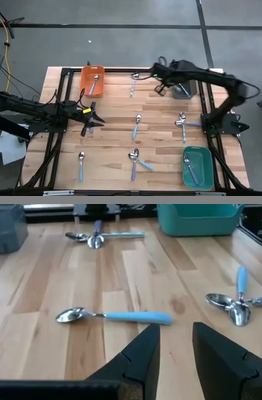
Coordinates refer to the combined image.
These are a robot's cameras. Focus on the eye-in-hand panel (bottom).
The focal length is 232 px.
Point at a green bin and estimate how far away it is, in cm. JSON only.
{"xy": [199, 209], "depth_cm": 63.7}
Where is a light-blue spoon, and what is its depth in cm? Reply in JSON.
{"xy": [114, 314], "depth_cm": 31.4}
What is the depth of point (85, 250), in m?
0.487
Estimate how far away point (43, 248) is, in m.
0.491
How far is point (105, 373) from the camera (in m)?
0.061
